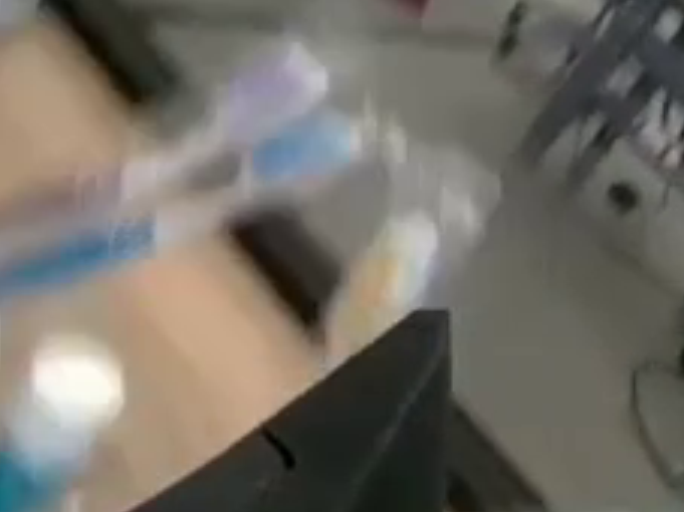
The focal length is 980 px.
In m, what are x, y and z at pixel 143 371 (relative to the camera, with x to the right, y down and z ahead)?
(-0.073, 0.043, 0.391)

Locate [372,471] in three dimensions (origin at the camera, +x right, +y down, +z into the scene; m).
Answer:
(0.002, 0.015, 0.070)

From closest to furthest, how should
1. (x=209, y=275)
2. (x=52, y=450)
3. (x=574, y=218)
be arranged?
(x=52, y=450)
(x=209, y=275)
(x=574, y=218)

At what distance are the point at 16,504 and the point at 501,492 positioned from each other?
0.728 feet

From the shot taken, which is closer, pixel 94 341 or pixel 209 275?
pixel 94 341

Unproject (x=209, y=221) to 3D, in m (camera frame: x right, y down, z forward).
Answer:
(-0.035, -0.010, 0.276)

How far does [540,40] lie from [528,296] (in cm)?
162.5

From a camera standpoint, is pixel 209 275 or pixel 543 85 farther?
pixel 543 85

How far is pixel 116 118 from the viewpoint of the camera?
1.635ft

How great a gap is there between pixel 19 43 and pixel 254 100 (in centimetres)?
28.4

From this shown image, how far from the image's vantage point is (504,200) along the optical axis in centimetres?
261.8

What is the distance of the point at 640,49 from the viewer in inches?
103.90

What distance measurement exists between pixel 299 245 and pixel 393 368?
383 mm

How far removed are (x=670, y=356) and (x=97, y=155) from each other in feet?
7.250

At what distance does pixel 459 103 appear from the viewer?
290.5cm

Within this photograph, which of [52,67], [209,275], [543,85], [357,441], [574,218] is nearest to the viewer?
[357,441]

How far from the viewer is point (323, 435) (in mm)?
75

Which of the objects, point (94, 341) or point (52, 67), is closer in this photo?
point (94, 341)

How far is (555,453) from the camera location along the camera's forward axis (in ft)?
6.283

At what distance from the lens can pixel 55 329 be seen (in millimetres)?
385

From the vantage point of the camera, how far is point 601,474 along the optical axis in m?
1.938

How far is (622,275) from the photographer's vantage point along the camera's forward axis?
8.662ft

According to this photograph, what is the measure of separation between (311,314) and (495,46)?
3151 millimetres
